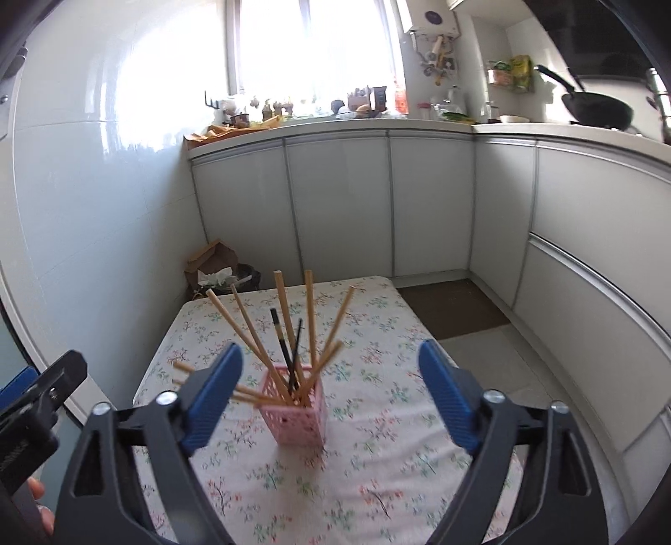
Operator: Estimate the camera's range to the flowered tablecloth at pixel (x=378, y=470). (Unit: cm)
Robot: About 25.9 cm.
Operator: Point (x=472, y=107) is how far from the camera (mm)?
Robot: Maybe 1104 mm.
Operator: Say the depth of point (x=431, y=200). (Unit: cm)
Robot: Approximately 100.1 cm.
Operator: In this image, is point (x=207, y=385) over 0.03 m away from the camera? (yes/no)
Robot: yes
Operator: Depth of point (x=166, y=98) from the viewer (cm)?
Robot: Estimated at 63.2 cm.
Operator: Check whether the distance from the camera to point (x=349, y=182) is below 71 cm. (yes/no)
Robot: no
